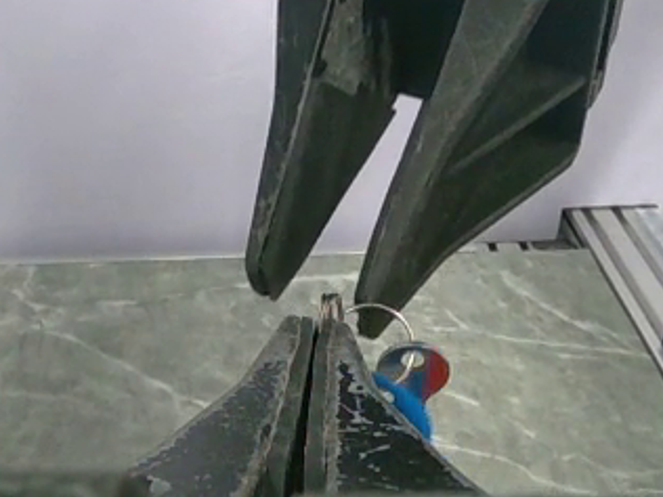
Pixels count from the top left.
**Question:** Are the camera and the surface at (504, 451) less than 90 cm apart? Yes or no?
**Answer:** Yes

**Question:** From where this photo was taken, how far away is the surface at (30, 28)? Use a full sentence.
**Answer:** The camera sees the surface at (30, 28) at a depth of 65.9 cm.

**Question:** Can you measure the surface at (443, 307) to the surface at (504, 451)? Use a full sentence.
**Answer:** The direct distance between the surface at (443, 307) and the surface at (504, 451) works out to 15.7 cm.

